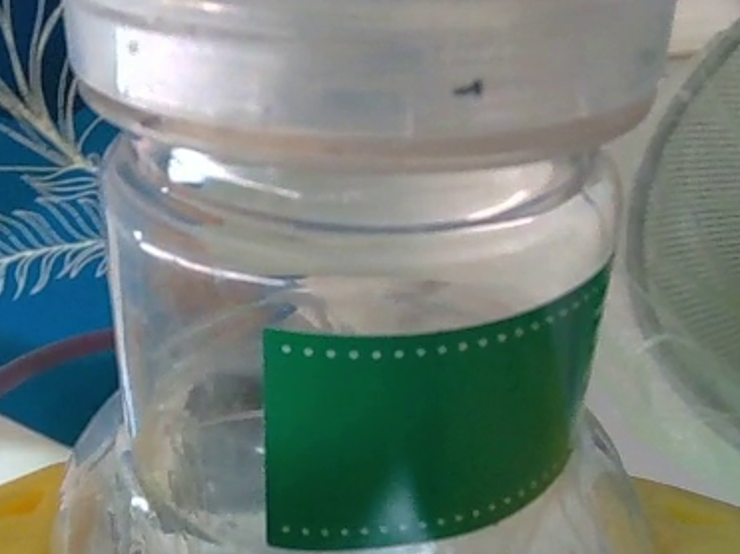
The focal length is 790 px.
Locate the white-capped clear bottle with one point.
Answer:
(375, 391)

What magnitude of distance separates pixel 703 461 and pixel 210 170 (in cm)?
23.4

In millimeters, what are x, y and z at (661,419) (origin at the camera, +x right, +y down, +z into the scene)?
(100, 49, 275)

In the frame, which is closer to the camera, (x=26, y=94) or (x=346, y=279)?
(x=346, y=279)

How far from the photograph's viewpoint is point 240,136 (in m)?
0.073

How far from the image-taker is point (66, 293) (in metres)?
0.726

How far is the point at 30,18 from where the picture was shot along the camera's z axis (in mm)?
669

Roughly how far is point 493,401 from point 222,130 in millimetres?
37

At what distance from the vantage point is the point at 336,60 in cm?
6.9

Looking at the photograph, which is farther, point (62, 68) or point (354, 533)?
point (62, 68)

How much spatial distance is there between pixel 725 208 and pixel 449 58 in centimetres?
33.1

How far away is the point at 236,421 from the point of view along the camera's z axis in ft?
0.261

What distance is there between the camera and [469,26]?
7.0cm

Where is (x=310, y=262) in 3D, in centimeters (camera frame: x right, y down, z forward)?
(-0.6, -0.2, 7.6)

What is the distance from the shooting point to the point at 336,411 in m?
0.075

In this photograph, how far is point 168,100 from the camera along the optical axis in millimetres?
74

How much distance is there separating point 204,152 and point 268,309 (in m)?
0.017

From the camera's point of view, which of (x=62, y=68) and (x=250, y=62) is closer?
(x=250, y=62)
